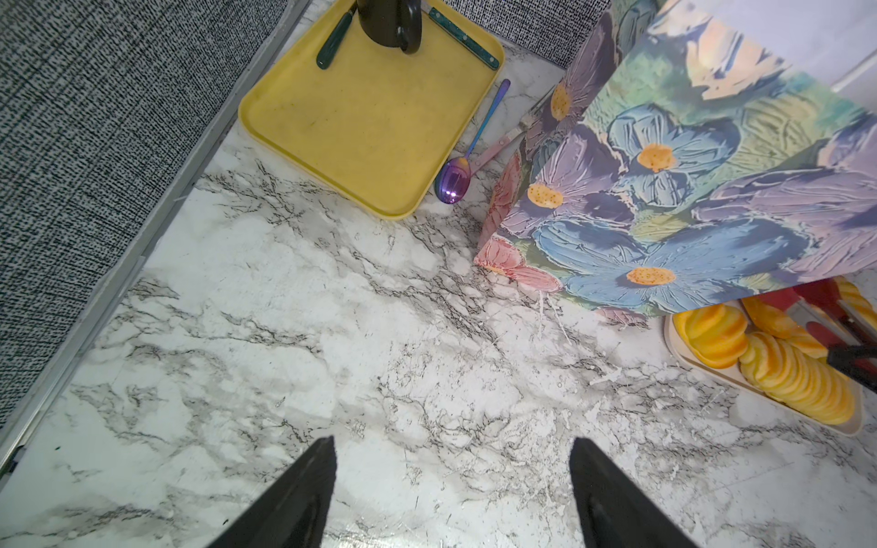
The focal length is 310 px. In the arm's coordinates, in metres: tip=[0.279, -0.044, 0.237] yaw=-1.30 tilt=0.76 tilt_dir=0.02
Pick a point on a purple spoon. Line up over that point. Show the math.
Purple spoon: at (453, 177)
Spot straight below the gripper: (398, 393)
Gap right in the image ≈ 0.056 m
Gap up in the image ≈ 0.226 m
Image right, in the arm's axes = (cos(yaw), sin(yaw)) = (cos(-1.30), sin(-1.30)) = (0.267, -0.964)
Image up, in the arm's axes = (-sin(yaw), cos(yaw)) = (0.964, 0.267)
Move = gap right × image right + gap up × image up = 0.056 × (0.267, -0.964) + 0.226 × (0.964, 0.267) = (0.233, 0.006) m
New position = tip + move = (0.279, -0.044) + (0.233, 0.006) = (0.512, -0.038) m
Length of the move = √(0.233² + 0.006²) = 0.233 m
Already lined up (within 0.02 m)? 0.233 ≥ 0.02, so no
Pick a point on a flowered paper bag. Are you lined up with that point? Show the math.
Flowered paper bag: at (688, 190)
Spot straight below the gripper: (398, 393)
Gap right in the image ≈ 0.148 m
Gap up in the image ≈ 0.116 m
Image right, in the arm's axes = (cos(yaw), sin(yaw)) = (cos(-1.30), sin(-1.30)) = (0.267, -0.964)
Image up, in the arm's axes = (-sin(yaw), cos(yaw)) = (0.964, 0.267)
Move = gap right × image right + gap up × image up = 0.148 × (0.267, -0.964) + 0.116 × (0.964, 0.267) = (0.151, -0.112) m
New position = tip + move = (0.279, -0.044) + (0.151, -0.112) = (0.430, -0.156) m
Length of the move = √(0.151² + (-0.112)²) = 0.188 m
Lined up (within 0.02 m)? 0.188 ≥ 0.02, so no
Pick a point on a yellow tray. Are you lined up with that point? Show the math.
Yellow tray: at (370, 118)
Spot straight below the gripper: (398, 393)
Gap right in the image ≈ -0.044 m
Gap up in the image ≈ 0.300 m
Image right, in the arm's axes = (cos(yaw), sin(yaw)) = (cos(-1.30), sin(-1.30)) = (0.267, -0.964)
Image up, in the arm's axes = (-sin(yaw), cos(yaw)) = (0.964, 0.267)
Move = gap right × image right + gap up × image up = -0.044 × (0.267, -0.964) + 0.300 × (0.964, 0.267) = (0.277, 0.123) m
New position = tip + move = (0.279, -0.044) + (0.277, 0.123) = (0.556, 0.079) m
Length of the move = √(0.277² + 0.123²) = 0.303 m
Lined up (within 0.02 m)? 0.303 ≥ 0.02, so no
